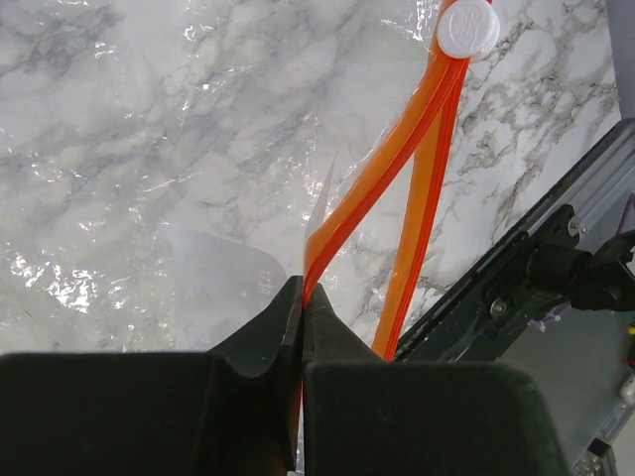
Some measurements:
estimated 3D distance, the spot at pixel x=119, y=104 to the spot at pixel x=446, y=377 (mm) ... 290
camera-nearest of the spot at pixel x=525, y=141 and the spot at pixel x=330, y=351 ... spot at pixel x=330, y=351
the spot at pixel x=593, y=208 rearward offset from the zip-top bag at pixel x=198, y=129 (mm) ... 297
